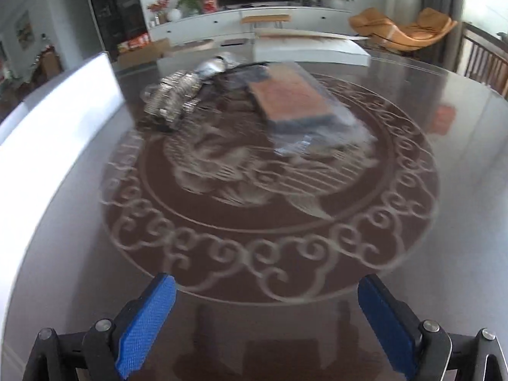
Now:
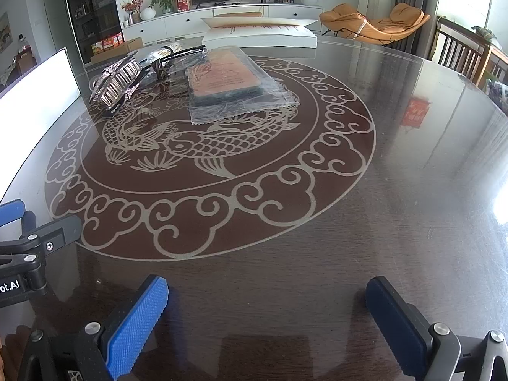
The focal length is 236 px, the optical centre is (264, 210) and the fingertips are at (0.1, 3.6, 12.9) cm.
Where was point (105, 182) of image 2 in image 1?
[184, 213]
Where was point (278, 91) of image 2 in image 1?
[351, 120]
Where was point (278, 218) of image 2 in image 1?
[374, 260]
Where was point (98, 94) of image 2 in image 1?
[155, 106]
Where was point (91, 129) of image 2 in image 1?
[149, 145]
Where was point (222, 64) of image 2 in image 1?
[287, 83]
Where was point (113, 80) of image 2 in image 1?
[172, 93]
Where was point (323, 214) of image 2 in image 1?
[410, 256]
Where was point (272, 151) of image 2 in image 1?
[358, 190]
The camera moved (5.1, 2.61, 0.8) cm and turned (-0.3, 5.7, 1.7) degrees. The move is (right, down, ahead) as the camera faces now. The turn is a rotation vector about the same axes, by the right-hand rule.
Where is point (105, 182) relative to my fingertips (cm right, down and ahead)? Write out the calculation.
Same point in image 1: (184, 213)
Lens distortion: too large to triangulate
Depth by eye ≈ 15.9 cm
Right of the camera ≈ -12.9 cm
Down from the camera ≈ -2.3 cm
Offset = (right, down, depth) - fingertips = (-12.9, -2.3, 15.9) - (0.1, 3.6, 12.9) = (-13.0, -5.9, 3.0) cm
Between the fingers? no
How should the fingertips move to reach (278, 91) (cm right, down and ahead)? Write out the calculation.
Same point in image 1: (351, 120)
Lens distortion: too large to triangulate
Depth by eye ≈ 21.2 cm
Right of the camera ≈ 1.4 cm
Down from the camera ≈ -11.8 cm
Offset = (right, down, depth) - fingertips = (1.4, -11.8, 21.2) - (0.1, 3.6, 12.9) = (1.3, -15.4, 8.3) cm
Between the fingers? no
